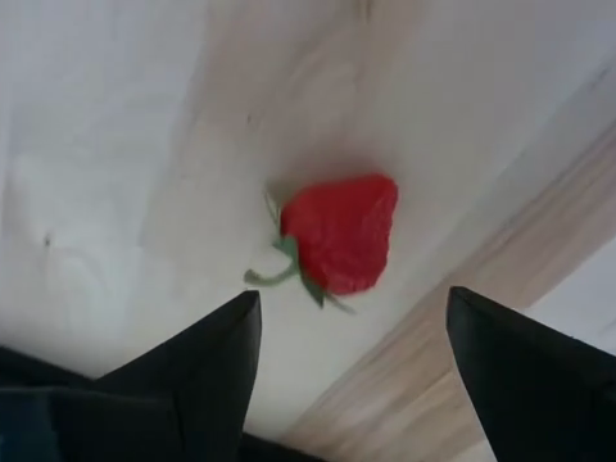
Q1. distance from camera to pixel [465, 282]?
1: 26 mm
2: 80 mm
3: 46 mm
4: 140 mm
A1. 4: 140 mm

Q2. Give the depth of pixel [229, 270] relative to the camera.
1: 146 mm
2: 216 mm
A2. 1: 146 mm

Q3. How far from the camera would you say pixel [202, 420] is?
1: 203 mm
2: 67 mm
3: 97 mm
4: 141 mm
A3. 2: 67 mm

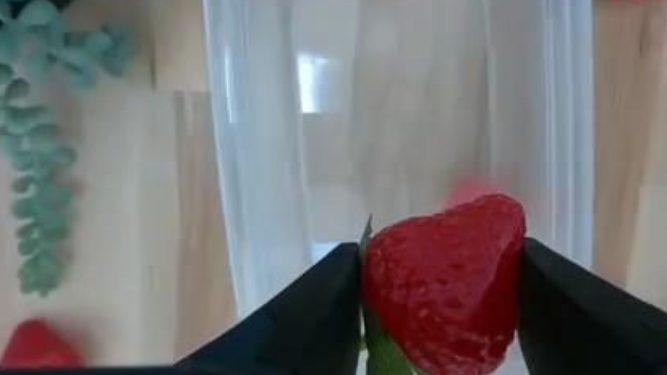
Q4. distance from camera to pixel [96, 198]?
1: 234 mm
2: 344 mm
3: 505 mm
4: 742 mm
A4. 1: 234 mm

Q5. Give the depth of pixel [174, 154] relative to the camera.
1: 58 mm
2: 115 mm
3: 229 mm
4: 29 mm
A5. 3: 229 mm

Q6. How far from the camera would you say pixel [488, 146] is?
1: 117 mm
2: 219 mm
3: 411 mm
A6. 2: 219 mm

